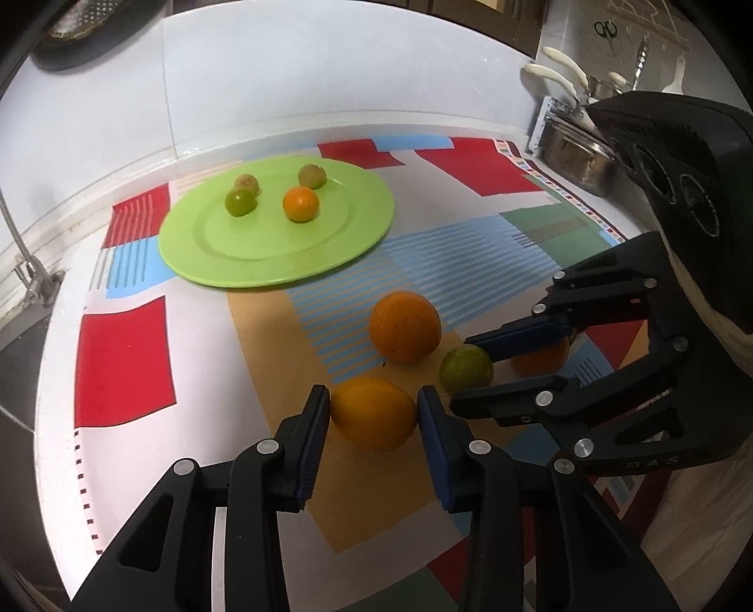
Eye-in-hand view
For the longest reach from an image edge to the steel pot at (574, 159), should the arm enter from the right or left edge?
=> left
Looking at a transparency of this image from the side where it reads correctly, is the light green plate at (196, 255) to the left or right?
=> left
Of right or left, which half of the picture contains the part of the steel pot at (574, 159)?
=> right
